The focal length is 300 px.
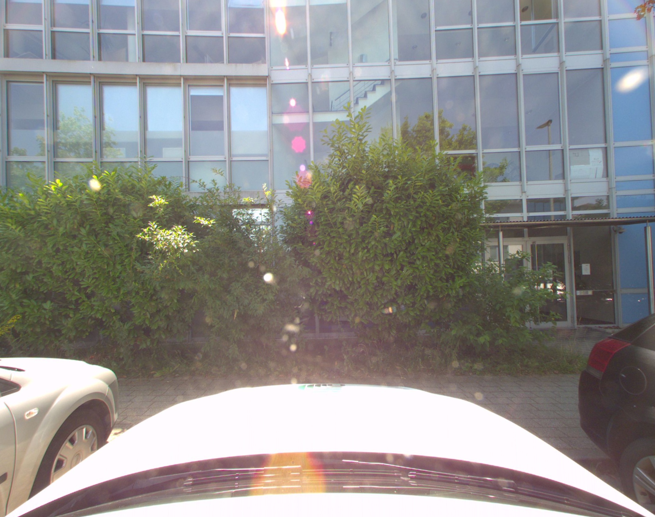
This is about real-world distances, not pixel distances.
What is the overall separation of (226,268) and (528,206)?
32.6 feet

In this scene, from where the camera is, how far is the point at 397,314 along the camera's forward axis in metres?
4.54

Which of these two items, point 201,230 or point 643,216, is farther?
point 643,216

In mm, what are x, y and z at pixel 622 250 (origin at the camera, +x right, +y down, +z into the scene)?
(8285, -202, 8647)

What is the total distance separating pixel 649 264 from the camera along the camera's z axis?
6913mm

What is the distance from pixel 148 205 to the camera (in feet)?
14.8

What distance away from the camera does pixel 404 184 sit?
417 centimetres

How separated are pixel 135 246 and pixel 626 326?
5.07 meters

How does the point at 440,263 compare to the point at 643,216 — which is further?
the point at 643,216

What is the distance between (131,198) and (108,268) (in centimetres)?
106

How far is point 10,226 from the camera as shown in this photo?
404cm

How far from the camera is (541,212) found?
8672mm

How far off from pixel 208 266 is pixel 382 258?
2467 mm

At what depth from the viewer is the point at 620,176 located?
8.75 metres

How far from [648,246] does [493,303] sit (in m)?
5.07

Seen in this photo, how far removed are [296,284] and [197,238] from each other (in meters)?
1.67

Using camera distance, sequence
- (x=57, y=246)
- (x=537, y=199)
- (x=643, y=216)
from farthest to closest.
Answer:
1. (x=537, y=199)
2. (x=643, y=216)
3. (x=57, y=246)

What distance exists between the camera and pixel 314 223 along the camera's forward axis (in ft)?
14.5

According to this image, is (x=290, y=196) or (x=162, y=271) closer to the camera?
(x=162, y=271)

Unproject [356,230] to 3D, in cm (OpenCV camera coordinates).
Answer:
(42, -41, 439)

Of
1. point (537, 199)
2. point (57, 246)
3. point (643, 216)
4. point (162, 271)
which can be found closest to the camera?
point (162, 271)

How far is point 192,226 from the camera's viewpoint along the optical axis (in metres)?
4.74

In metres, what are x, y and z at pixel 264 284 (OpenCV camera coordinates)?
(-0.89, 0.36, 4.10)
